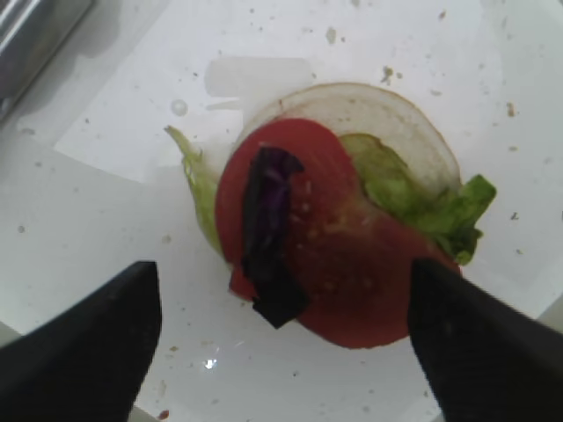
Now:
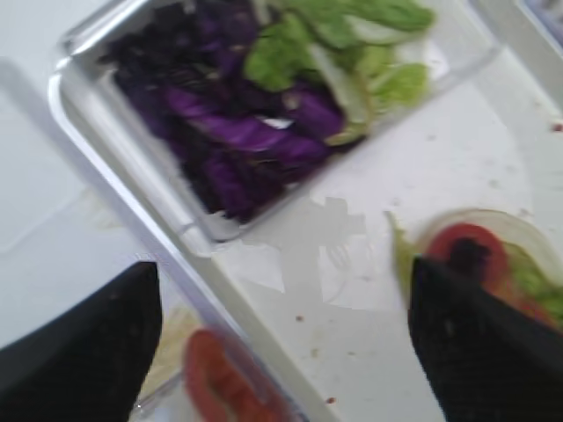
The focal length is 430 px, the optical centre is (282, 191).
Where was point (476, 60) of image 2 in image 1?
out of view
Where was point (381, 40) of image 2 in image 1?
out of view
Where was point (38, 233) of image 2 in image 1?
out of view
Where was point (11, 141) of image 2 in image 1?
out of view
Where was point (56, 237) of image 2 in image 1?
out of view
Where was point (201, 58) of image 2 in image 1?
out of view
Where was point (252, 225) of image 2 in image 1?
out of view
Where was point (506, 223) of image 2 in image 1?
[348, 102]
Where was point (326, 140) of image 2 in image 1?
out of view
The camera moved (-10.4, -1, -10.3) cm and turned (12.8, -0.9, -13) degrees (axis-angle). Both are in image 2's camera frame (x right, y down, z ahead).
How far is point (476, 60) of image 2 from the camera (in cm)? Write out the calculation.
Same point in image 1: out of view, so can't triangulate
Depth by eye ≈ 26.6 cm
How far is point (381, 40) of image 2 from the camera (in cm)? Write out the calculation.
Same point in image 1: out of view, so can't triangulate
Depth by eye ≈ 25.2 cm
